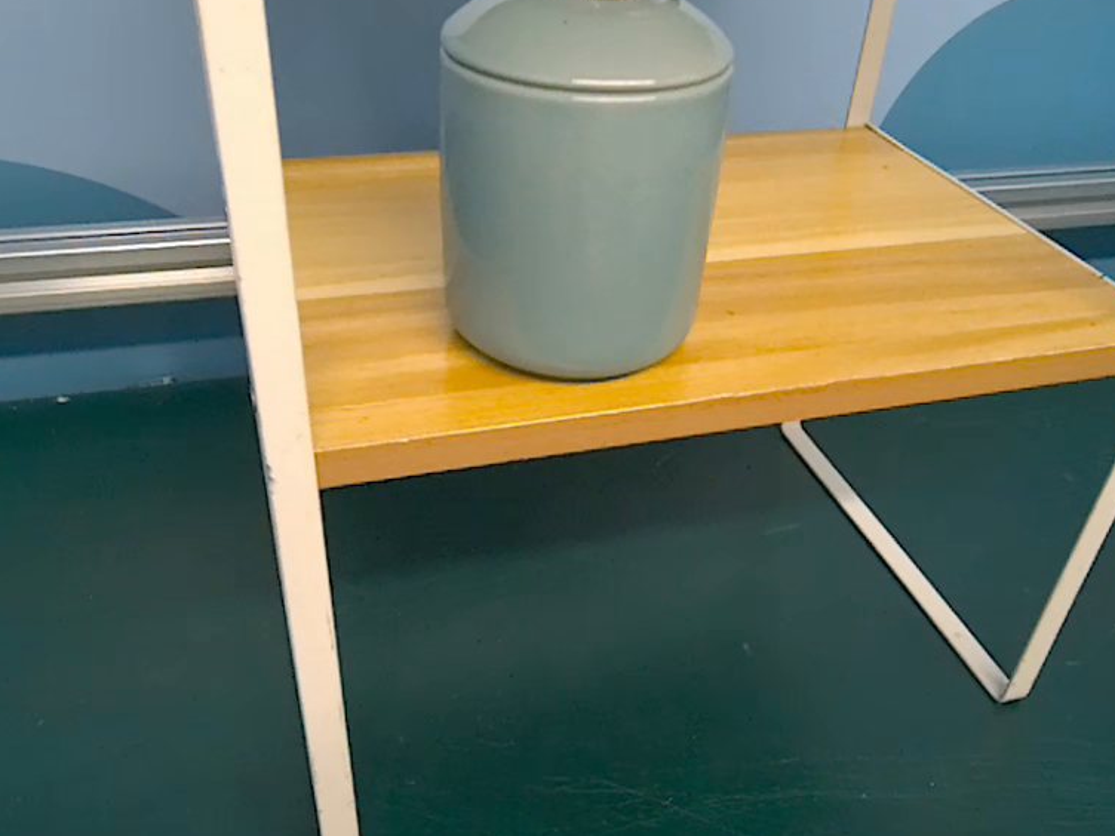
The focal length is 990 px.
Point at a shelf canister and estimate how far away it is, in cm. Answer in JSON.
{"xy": [583, 181], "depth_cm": 23.2}
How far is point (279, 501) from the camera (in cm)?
23.6
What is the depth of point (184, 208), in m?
0.545
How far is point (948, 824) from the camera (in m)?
0.355
